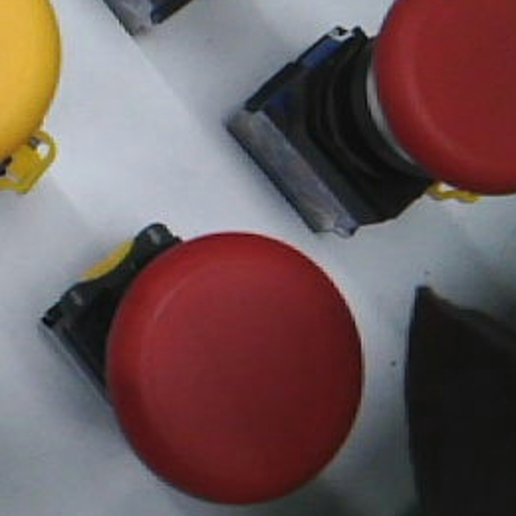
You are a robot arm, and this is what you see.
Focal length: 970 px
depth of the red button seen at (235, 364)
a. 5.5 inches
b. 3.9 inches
a
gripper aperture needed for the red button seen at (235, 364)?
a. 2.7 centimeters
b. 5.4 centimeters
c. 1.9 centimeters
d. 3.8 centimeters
d
